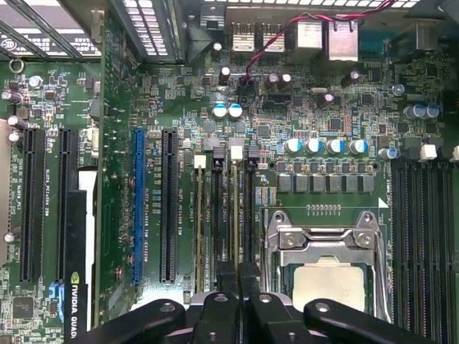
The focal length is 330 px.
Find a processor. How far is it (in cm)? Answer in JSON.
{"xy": [328, 282], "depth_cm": 19.3}
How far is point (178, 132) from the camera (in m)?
0.202
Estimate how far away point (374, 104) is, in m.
0.207
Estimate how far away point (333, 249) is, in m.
0.195
